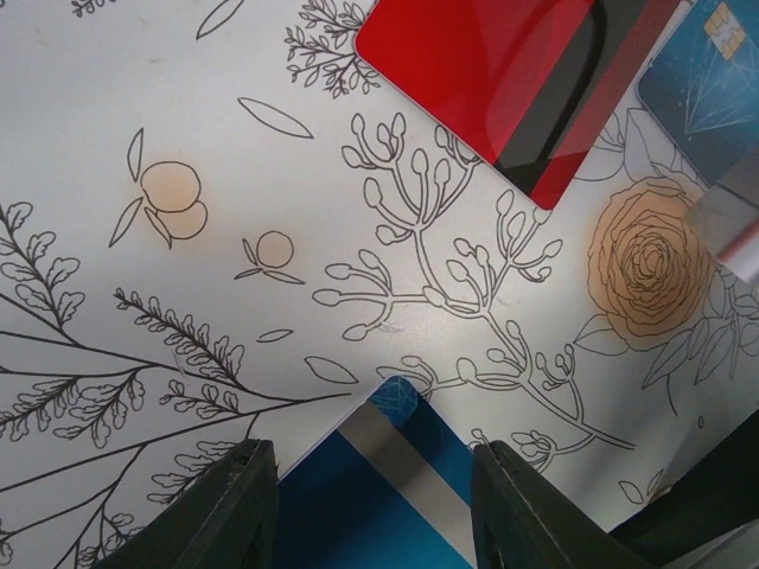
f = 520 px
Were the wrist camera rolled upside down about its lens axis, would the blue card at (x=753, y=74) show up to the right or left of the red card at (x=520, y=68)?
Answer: Left.
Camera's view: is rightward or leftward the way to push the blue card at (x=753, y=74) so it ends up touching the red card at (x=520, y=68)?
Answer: Leftward.
